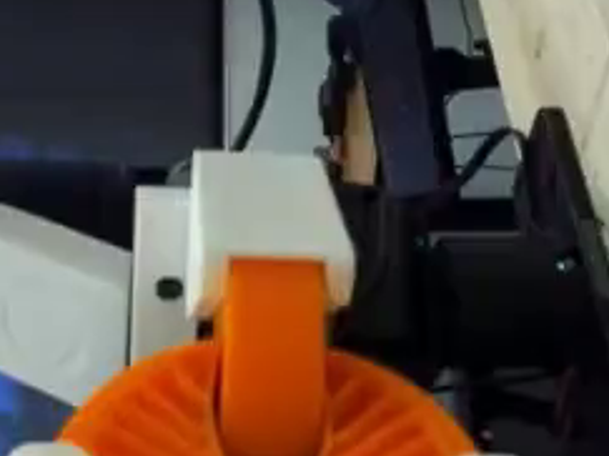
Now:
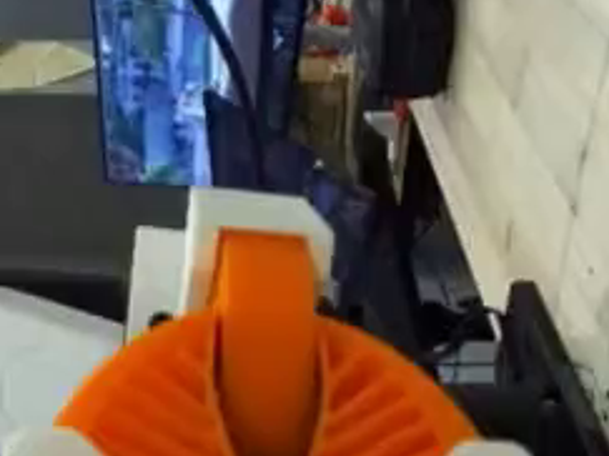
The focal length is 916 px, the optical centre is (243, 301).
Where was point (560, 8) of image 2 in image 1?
out of view
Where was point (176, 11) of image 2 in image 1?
out of view
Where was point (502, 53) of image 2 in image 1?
out of view
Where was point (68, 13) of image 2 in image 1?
out of view
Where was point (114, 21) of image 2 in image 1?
out of view
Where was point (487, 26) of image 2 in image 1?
out of view
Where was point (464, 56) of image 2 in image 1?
out of view
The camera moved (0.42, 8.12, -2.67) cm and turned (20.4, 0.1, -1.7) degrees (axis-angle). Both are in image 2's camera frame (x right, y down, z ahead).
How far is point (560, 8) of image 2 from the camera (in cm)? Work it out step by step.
Match in image 1: out of view, so can't triangulate
Depth ≈ 44.1 cm
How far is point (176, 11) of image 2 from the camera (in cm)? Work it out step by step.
Match in image 1: out of view, so can't triangulate
Depth ≈ 124.8 cm
